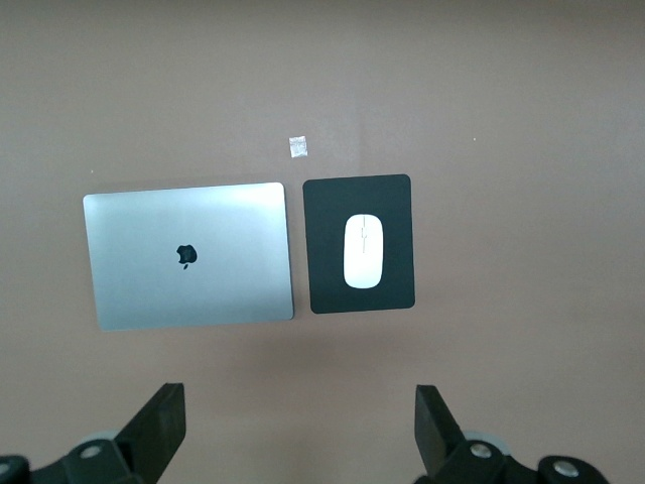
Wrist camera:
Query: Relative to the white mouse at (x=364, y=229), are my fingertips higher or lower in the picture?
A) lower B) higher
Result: A)
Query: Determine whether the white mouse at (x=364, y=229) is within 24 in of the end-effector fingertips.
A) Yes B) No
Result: A)
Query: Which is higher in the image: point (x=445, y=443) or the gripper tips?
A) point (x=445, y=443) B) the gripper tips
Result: B)
